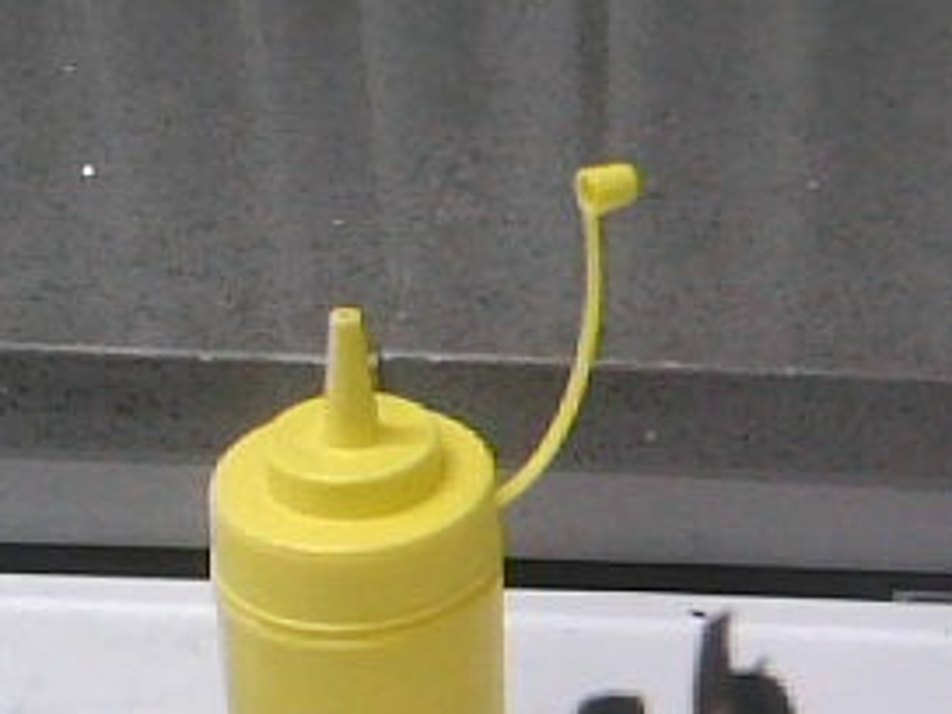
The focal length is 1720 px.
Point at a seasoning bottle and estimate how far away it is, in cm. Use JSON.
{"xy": [358, 509], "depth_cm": 35.7}
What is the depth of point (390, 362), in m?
0.569
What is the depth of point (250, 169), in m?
0.706
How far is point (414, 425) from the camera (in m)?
0.376
